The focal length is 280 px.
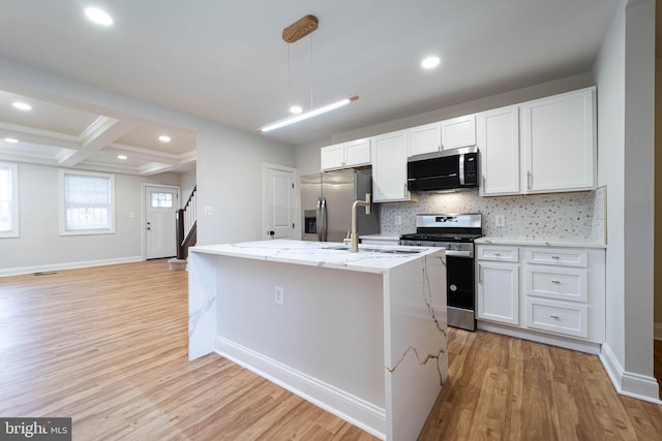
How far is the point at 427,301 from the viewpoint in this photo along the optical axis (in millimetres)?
1664

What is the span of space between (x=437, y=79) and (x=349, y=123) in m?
1.51

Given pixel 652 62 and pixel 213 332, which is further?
pixel 213 332

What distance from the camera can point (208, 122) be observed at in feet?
12.9

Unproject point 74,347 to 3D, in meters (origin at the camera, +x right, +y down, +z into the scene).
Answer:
(-2.26, 1.12, 2.49)

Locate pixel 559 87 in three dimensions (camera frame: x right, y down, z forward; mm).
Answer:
(2304, -1348, 2848)

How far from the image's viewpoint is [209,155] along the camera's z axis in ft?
12.9

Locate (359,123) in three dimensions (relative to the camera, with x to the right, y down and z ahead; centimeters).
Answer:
(41, -141, 409)

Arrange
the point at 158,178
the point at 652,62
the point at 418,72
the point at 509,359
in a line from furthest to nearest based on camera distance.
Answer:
the point at 158,178
the point at 418,72
the point at 509,359
the point at 652,62

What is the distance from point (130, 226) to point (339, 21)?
25.4 feet

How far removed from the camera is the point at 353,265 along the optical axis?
131 centimetres

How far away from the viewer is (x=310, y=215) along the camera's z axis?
4.22 m

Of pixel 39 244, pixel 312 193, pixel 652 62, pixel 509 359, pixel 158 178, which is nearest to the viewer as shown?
pixel 652 62

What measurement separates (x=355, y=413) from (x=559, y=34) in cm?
303

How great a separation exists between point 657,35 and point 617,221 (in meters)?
1.68

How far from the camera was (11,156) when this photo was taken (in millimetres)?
5508

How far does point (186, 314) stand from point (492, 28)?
407cm

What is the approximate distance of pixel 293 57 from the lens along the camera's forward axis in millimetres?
2436

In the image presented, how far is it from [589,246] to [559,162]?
31.4 inches

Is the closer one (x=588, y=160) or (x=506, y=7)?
(x=506, y=7)

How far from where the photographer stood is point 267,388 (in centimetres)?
189

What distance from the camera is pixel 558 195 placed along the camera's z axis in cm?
282

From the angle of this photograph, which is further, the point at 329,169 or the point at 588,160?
the point at 329,169
